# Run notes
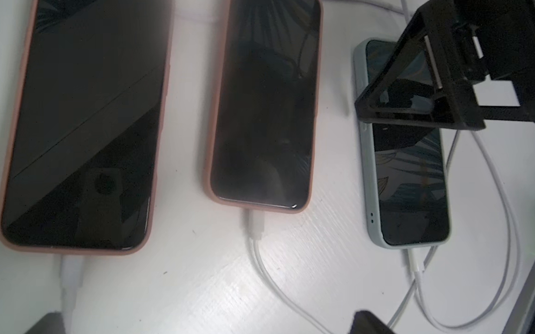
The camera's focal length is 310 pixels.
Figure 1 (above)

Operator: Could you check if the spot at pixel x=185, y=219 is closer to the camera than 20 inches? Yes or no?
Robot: Yes
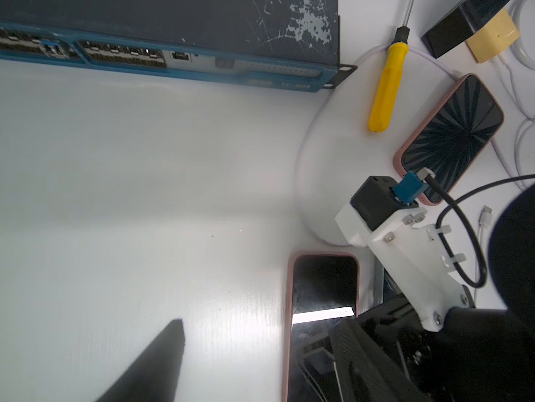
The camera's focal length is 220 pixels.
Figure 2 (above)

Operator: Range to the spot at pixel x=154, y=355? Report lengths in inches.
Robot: It's about 2.8 inches away.
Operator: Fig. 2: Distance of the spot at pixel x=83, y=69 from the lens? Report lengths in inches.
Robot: Approximately 7.3 inches.
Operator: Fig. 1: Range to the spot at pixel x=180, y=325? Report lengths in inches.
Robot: Estimated at 6.8 inches.
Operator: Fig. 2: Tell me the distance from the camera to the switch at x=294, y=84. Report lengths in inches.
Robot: It's roughly 8.8 inches from the lens.
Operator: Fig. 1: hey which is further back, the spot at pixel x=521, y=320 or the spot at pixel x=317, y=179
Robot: It's the spot at pixel x=521, y=320.
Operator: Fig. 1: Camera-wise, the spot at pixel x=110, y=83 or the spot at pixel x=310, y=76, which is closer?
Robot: Closer: the spot at pixel x=110, y=83
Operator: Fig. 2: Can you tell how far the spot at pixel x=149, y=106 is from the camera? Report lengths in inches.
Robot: I'd estimate 7.8 inches.
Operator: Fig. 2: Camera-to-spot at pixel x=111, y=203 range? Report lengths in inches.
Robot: Maybe 7.4 inches.
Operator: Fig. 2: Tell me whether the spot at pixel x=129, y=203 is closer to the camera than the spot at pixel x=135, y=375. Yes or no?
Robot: No
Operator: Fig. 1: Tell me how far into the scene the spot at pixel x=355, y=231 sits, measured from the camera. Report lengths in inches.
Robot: The camera is 9.5 inches from the spot at pixel x=355, y=231.
